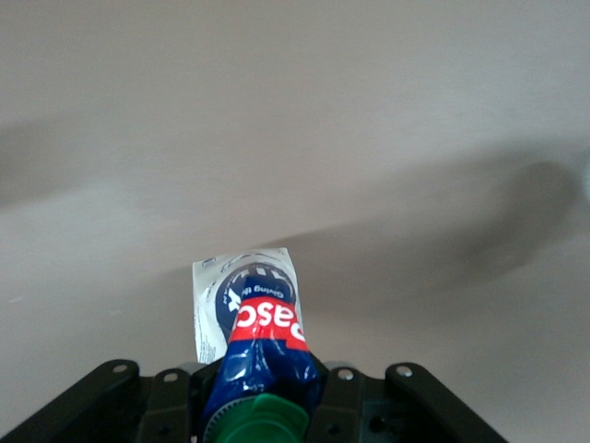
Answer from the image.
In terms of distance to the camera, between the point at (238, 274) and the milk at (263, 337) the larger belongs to the point at (238, 274).
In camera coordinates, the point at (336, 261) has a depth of 384 mm.
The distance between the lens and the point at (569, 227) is 399 mm.
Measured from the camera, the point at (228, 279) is 165 mm away.
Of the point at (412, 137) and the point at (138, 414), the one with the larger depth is the point at (412, 137).
